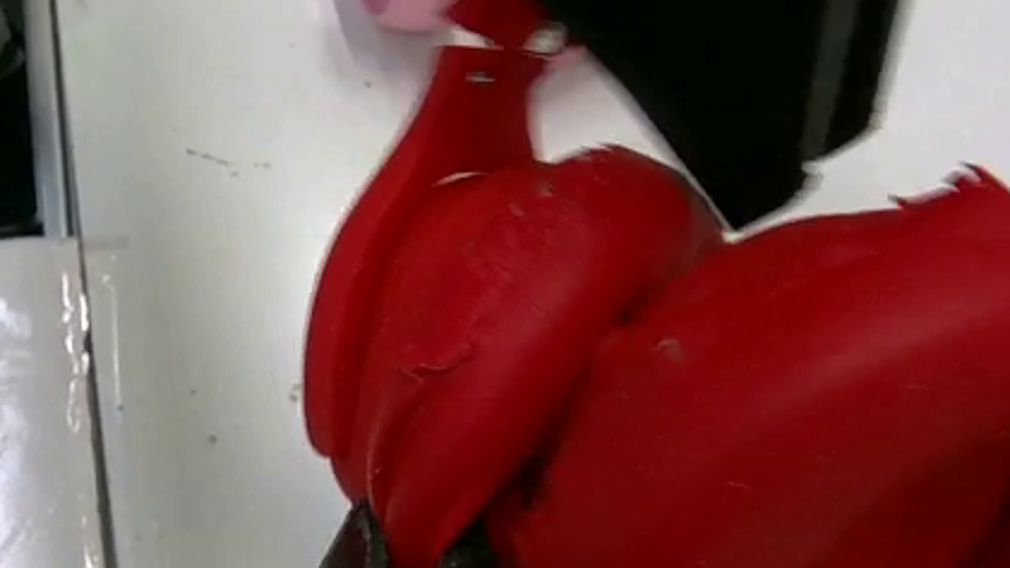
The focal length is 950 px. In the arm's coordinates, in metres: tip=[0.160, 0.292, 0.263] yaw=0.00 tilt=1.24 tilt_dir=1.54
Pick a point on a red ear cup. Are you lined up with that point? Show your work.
Red ear cup: pixel (497, 355)
Spot straight below the gripper: (420, 531)
Offset right in the picture ≈ 0.008 m
Offset up in the picture ≈ 0.011 m
Picture right, in the arm's axes = (cos(yaw), sin(yaw)) = (cos(0.00), sin(0.00)) = (1.000, 0.000)
Picture up, in the arm's axes = (-sin(yaw), cos(yaw)) = (0.000, 1.000)
Move = offset right × picture right + offset up × picture up = 0.008 × (1.000, 0.000) + 0.011 × (0.000, 1.000) = (0.008, 0.011) m
New position = tip + move = (0.160, 0.292) + (0.008, 0.011) = (0.168, 0.303) m
Length of the move = √(0.008² + 0.011²) = 0.014 m
Lined up (within 0.02 m)? 0.014 < 0.02, so yes
